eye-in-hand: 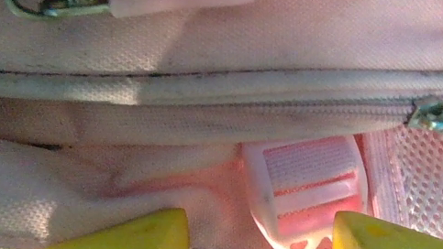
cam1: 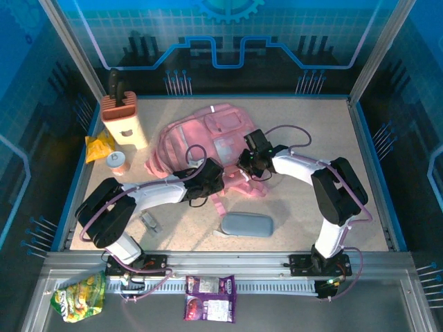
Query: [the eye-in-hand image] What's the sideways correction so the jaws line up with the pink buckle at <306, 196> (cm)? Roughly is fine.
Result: right by 1 centimeter
